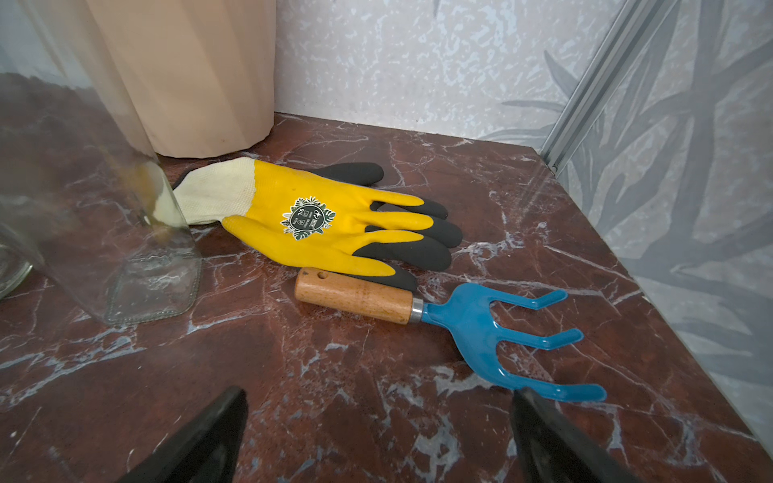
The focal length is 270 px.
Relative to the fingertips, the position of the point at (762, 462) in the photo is lower.
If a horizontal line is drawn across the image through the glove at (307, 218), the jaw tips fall below it.
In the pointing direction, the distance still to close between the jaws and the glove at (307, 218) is 0.150 m.
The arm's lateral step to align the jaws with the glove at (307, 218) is 0.061 m left.
